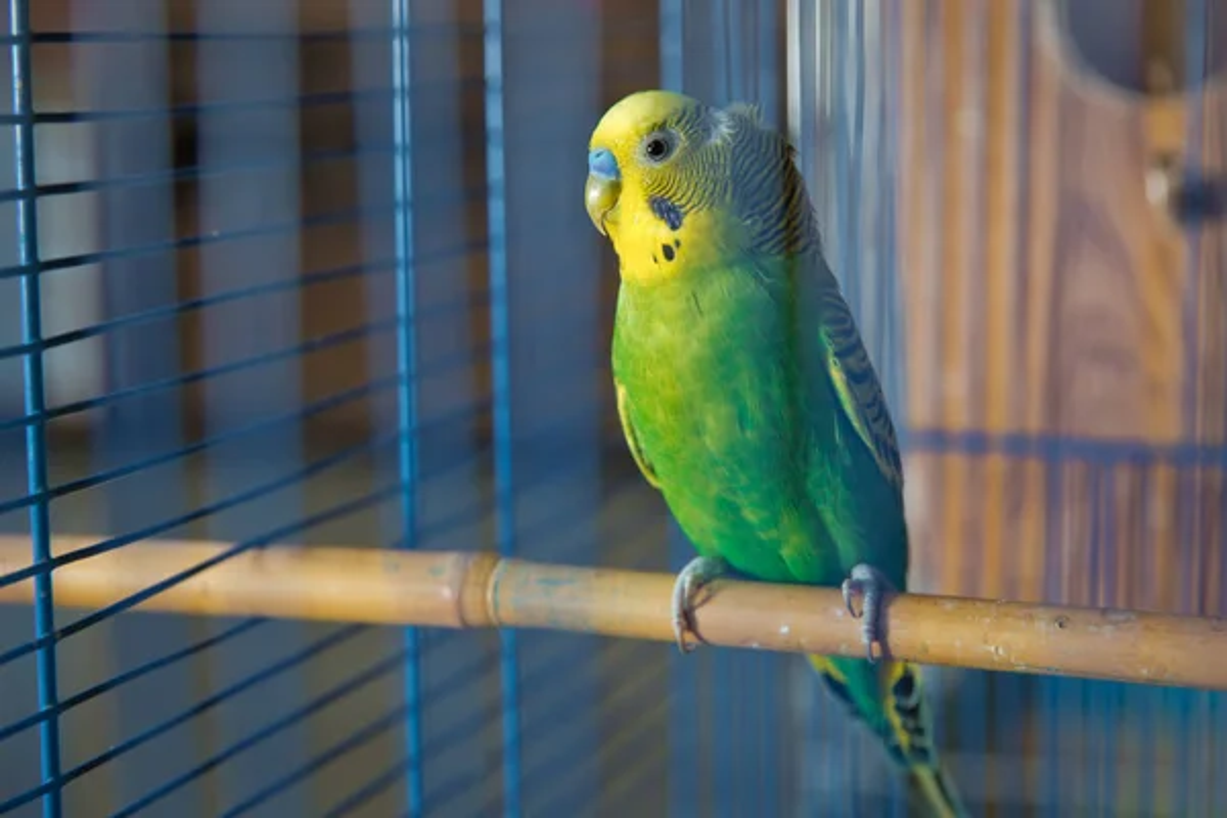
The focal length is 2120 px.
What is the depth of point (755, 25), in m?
0.337
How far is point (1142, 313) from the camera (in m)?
0.460
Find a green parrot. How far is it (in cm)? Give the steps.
Location: (757, 385)
Opposite edges: (647, 97), (935, 814)
Span in the image = sqrt((935 - 647)^2 + (814 - 97)^2) = 773 px
Actual span: about 12.8 cm
Distance from the camera = focal length * actual span / span in the image = 2120 * 12.8 / 773 = 35.1 cm
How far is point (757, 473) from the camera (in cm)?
35.8
